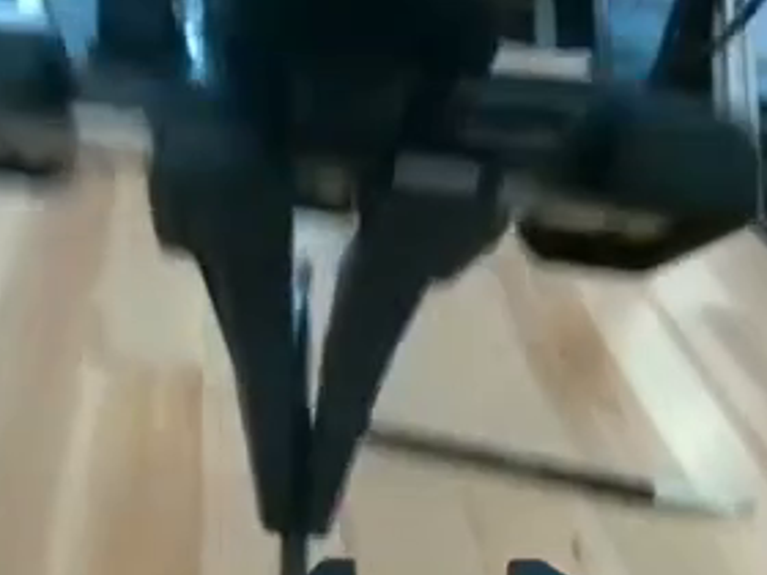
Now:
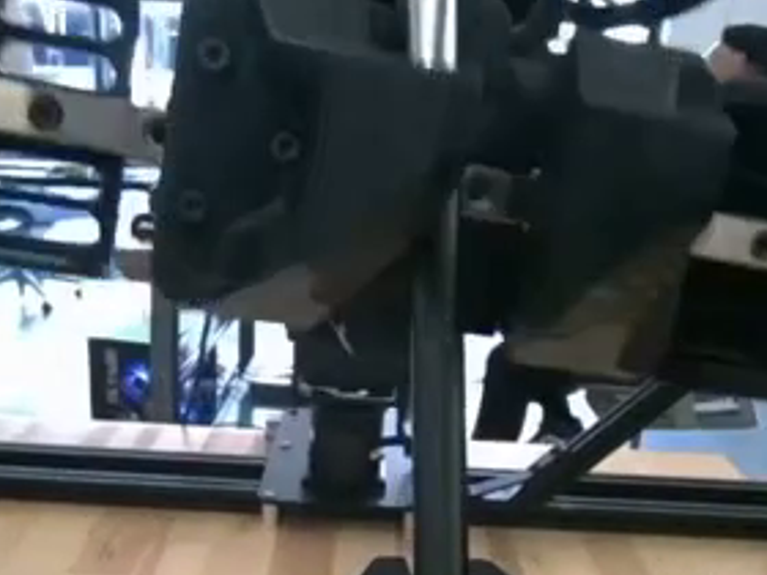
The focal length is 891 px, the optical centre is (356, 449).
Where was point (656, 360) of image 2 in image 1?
moved
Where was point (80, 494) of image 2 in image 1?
out of view
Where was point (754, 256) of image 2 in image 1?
moved
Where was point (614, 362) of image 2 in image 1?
moved
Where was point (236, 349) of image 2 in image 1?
out of view
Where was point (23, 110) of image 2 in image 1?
out of view
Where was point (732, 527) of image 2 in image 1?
hidden
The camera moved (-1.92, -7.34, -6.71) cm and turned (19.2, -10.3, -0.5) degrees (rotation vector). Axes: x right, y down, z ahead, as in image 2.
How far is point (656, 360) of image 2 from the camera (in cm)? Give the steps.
Same point in image 1: it moved, so can't triangulate
Depth by eye ≈ 18.4 cm
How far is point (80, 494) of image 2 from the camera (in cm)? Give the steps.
Same point in image 1: out of view, so can't triangulate
Depth by eye ≈ 67.8 cm
